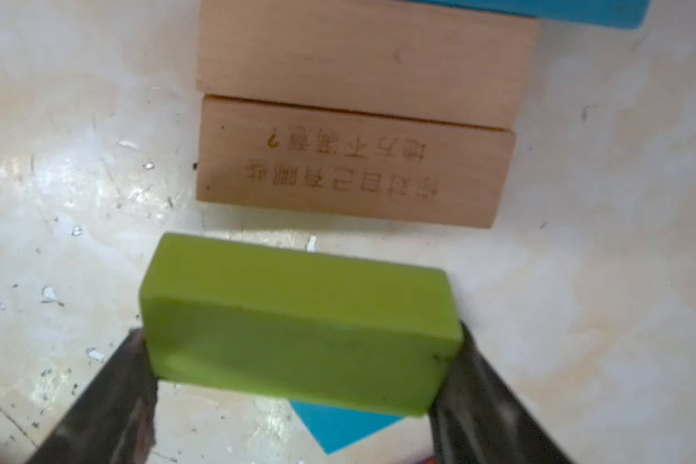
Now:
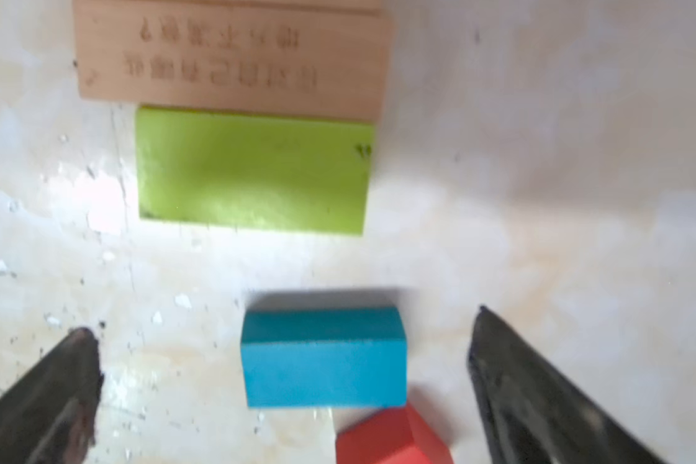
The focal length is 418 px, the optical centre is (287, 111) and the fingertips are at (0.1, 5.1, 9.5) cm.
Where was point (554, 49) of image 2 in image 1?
[650, 135]
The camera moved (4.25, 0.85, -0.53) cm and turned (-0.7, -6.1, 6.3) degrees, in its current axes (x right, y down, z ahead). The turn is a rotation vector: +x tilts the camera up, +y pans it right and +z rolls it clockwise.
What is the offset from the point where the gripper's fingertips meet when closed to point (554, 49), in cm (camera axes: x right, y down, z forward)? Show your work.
In image 1: (650, 135)
Lens distortion: small
Without the rotation = (650, 135) rotated by (0.7, 6.1, -6.3) degrees = (737, 85)
Parallax in x = 737 - 554 = 183 px
Pixels from centre = 737 - 287 = 450 px
Depth = (focal length * move right - pixels from centre * move ahead) / parallax = (418 * 4.25 - 450 * (-0.53)) / 183 = (1776.5 - (-238.5)) / 183 = 2015 / 183 = 11.0 cm
Right of the camera ~ 7.1 cm
Down from the camera ~ -1.5 cm
From the fingertips = (right, down, depth) - fingertips = (7.1, -1.5, 11.0) - (0.1, 5.1, 9.5) = (7.0, -6.6, 1.5) cm
Is that point where the fingertips would close? no
